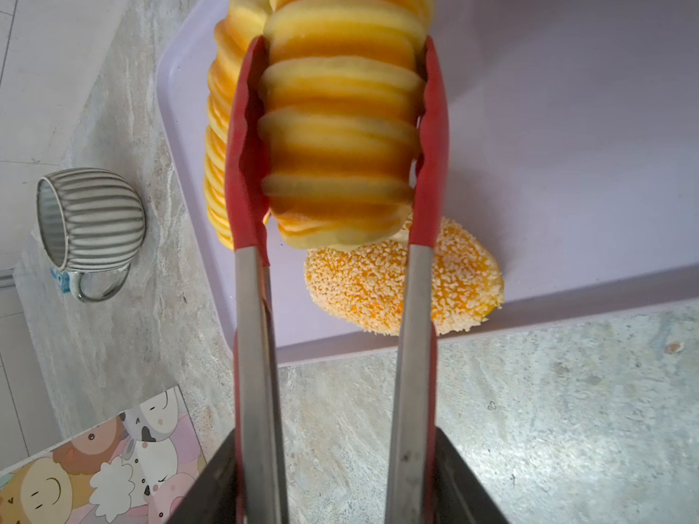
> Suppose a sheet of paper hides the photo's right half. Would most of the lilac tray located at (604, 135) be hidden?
Yes
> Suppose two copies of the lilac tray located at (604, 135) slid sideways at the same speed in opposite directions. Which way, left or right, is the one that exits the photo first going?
Right
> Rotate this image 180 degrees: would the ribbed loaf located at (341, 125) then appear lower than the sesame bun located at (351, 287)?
Yes
